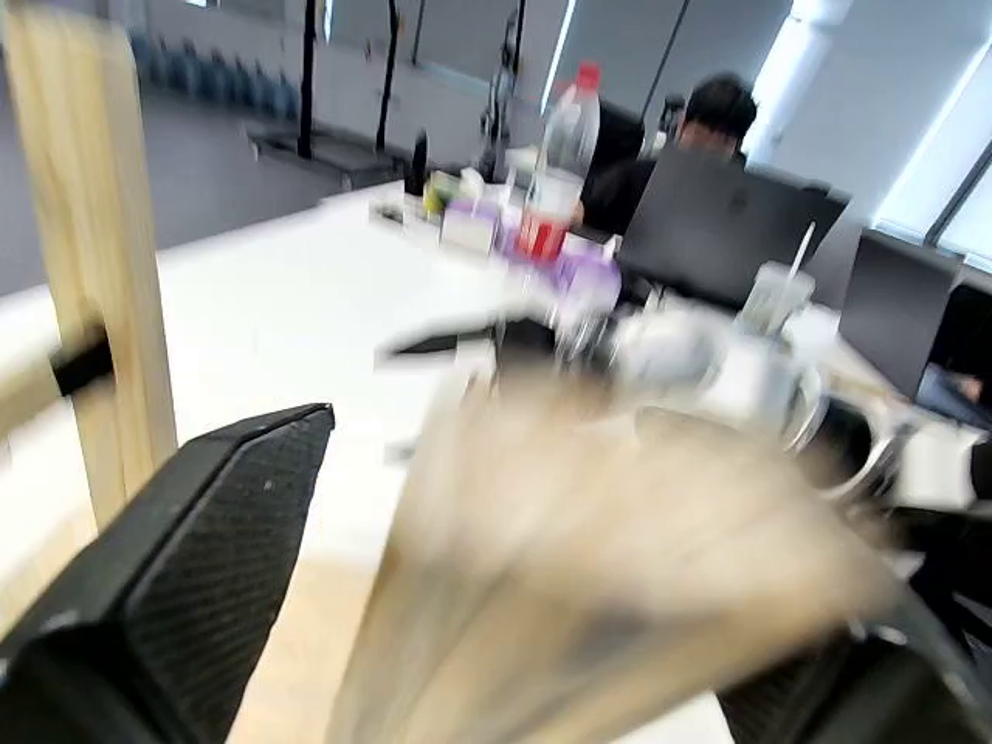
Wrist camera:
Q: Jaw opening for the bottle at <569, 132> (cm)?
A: approximately 8.2 centimeters
